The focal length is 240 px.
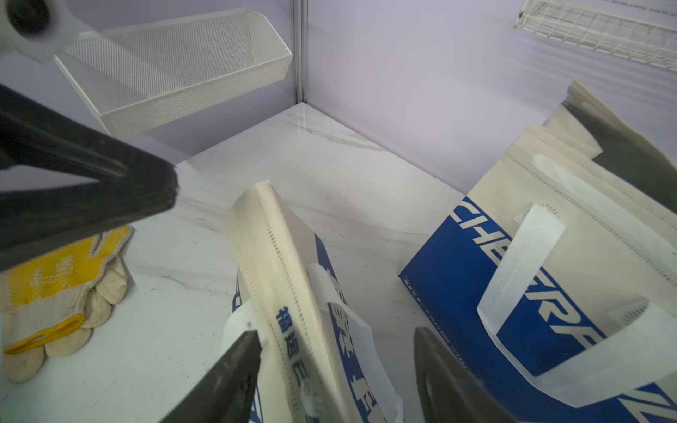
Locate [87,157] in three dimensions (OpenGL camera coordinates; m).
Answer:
(-0.087, 0.016, -0.083)

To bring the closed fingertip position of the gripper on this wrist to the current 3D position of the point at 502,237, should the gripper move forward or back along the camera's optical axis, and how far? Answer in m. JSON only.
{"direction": "forward", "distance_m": 0.134}

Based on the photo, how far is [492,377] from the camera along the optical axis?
0.28 meters

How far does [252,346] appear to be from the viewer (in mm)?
90

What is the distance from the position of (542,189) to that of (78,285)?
1.802 feet

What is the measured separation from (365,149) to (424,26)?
10.00 inches

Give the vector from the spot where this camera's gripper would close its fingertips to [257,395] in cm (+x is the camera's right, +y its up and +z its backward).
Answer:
(-3.8, -3.4, -1.9)

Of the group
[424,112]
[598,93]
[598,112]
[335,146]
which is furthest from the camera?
[335,146]

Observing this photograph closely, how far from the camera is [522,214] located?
0.21 meters

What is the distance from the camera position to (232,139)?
0.58 m

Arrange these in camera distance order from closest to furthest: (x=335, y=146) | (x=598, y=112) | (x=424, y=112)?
(x=598, y=112) → (x=424, y=112) → (x=335, y=146)

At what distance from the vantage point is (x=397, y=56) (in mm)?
504

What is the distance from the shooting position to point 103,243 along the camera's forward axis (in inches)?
14.76

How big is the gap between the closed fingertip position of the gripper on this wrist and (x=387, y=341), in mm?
284

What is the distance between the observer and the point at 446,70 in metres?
0.46

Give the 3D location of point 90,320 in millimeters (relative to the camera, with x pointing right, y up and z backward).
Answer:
(-318, -139, -309)

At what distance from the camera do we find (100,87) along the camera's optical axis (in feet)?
1.23

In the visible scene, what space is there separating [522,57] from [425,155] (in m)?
0.23

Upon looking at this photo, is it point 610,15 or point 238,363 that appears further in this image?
point 610,15

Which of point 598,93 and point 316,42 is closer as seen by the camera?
point 598,93

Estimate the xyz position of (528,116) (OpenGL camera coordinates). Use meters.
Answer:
(0.336, 0.145, -0.410)

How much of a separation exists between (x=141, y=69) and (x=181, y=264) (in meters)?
0.32

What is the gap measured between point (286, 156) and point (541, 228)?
480mm

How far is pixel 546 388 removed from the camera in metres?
0.21

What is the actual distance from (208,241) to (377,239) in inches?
11.71

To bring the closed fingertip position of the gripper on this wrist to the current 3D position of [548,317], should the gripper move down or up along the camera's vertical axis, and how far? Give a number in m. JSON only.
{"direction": "down", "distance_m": 0.040}
